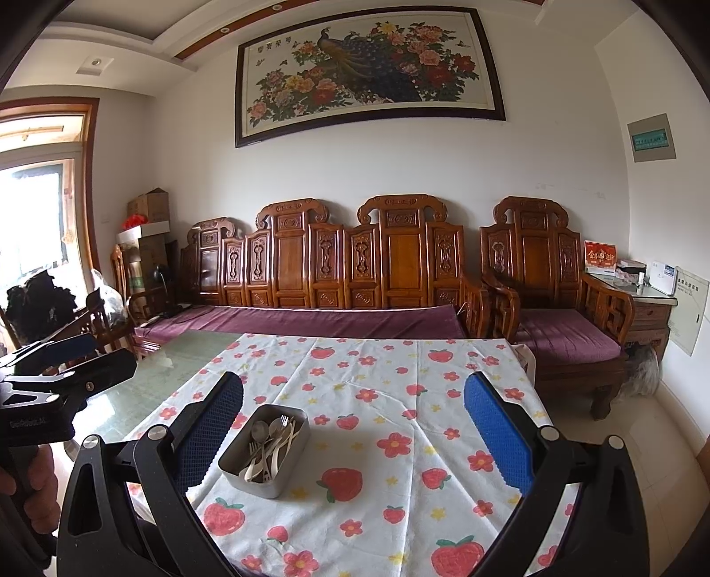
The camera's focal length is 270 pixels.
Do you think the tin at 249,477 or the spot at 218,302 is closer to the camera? tin at 249,477
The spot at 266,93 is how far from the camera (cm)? 145.3
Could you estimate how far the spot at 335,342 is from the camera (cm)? 96.4
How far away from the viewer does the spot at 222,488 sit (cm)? 38.2
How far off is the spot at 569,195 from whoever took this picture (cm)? 123.8
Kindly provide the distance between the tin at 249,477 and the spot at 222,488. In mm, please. 100
